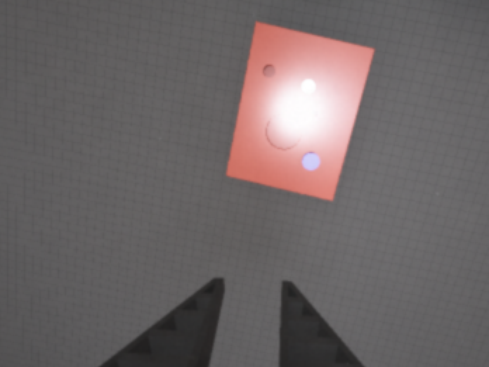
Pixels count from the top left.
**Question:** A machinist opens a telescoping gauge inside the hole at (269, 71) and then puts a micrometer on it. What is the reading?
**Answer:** about 10 millimetres

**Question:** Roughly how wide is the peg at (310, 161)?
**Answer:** about 15 millimetres

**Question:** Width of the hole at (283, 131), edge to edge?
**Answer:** about 31 millimetres

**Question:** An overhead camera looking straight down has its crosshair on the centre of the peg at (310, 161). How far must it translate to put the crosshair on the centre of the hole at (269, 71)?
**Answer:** about 83 millimetres

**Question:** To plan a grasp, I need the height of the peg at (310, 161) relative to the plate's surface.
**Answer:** about 7 millimetres

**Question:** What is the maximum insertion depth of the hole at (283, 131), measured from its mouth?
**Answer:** about 6 millimetres

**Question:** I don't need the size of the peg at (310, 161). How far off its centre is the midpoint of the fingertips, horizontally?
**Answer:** about 52 millimetres

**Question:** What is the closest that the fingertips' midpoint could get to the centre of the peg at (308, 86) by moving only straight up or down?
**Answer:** about 106 millimetres

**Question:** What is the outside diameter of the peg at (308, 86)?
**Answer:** about 11 millimetres

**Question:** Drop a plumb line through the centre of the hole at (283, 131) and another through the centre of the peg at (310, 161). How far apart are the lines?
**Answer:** about 34 millimetres

